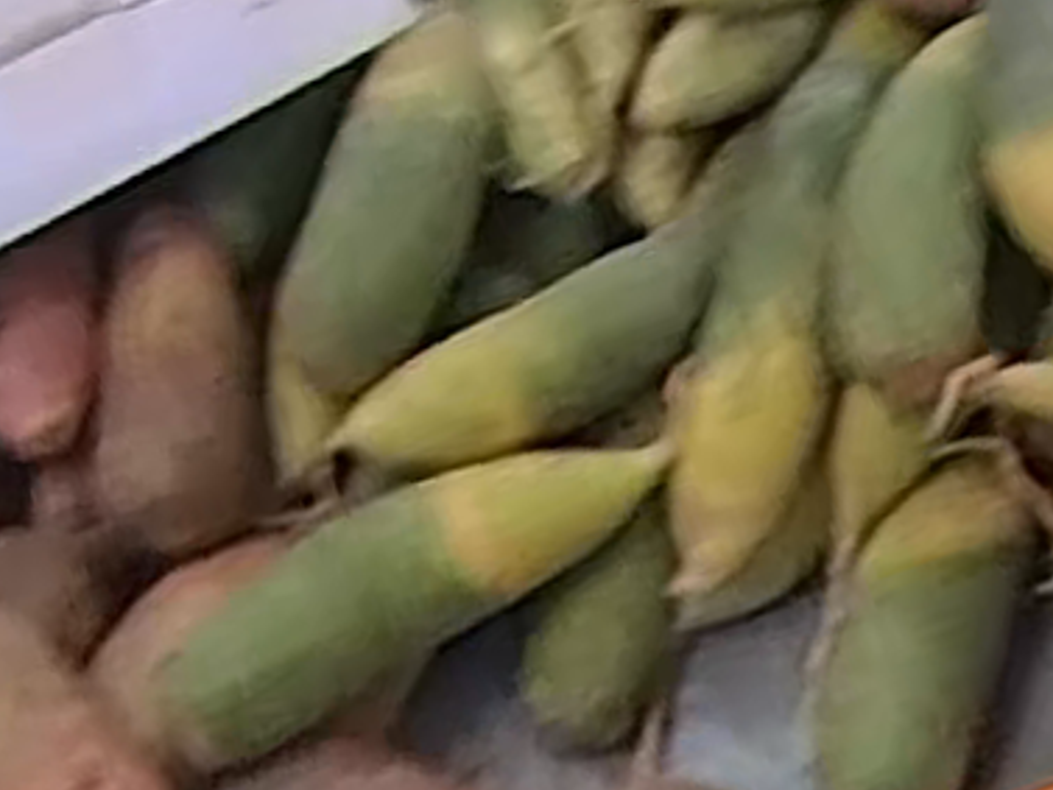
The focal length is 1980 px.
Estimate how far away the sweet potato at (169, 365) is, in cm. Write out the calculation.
Edges: (152, 214), (188, 556)
True size ≈ 13.9 cm
Apparent size = sqrt((188 - 152)^2 + (556 - 214)^2) = 344 px
Distance = focal length * true size / apparent size = 1980 * 13.9 / 344 = 80.0 cm
